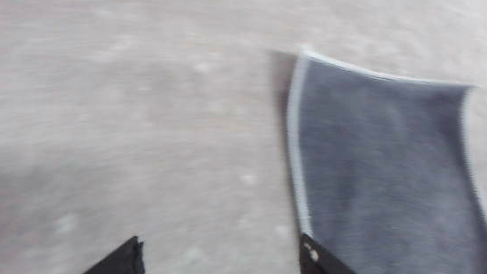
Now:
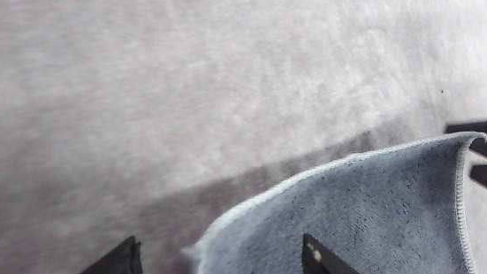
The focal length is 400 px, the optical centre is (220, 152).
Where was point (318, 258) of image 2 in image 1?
on the gripper
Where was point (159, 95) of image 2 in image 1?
[284, 15]
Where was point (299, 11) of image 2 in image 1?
[358, 5]
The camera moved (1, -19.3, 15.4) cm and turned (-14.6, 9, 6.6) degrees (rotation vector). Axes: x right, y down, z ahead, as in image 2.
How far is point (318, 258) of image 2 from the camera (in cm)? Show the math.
Match in image 1: it moves with the camera, so can't triangulate
Depth by eye: about 10.9 cm
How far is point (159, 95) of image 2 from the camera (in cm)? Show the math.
Match in image 1: (284, 15)
Lens distortion: small
Corrected for the turn = (284, 15) rotated by (14.6, -9, -6.6) degrees = (200, -114)
Parallax in y = -114 - 95 = -209 px
Pixels from centre = -114 - 152 = -266 px
Depth = (focal length * move down - pixels from centre * move ahead) / parallax = (400 * (-19.3) - (-266) * 15.4) / (-209) = (-7720 - (-4096.4)) / (-209) = -3623.6 / (-209) = 17.3 cm
